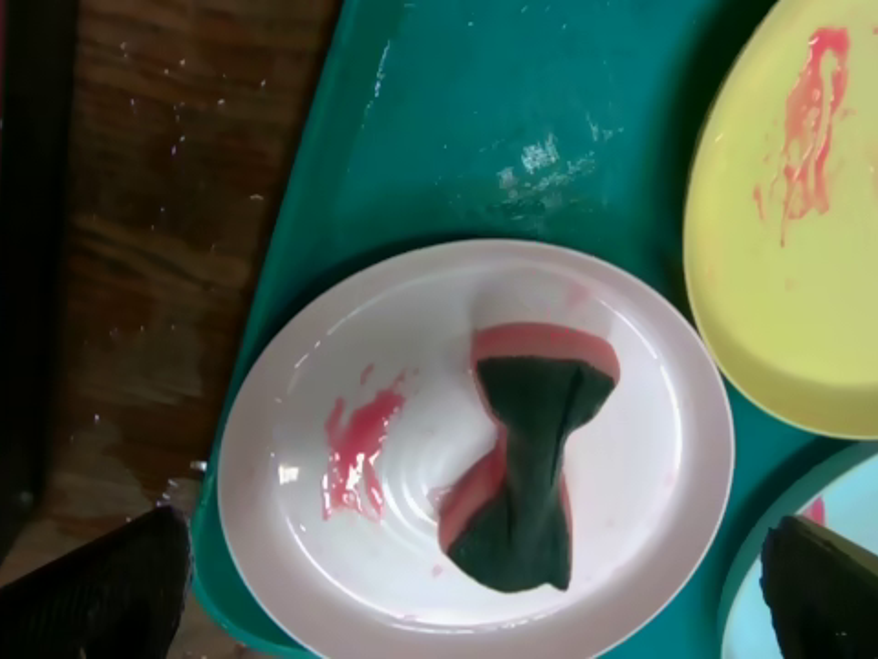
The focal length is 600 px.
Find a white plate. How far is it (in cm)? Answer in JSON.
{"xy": [357, 584], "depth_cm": 24.1}
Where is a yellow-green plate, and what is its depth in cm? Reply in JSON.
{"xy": [873, 213], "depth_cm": 21.4}
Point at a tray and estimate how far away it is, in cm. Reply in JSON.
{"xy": [507, 112], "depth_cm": 19.5}
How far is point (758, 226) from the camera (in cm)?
20.9
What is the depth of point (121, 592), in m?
0.077
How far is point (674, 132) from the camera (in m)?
0.203
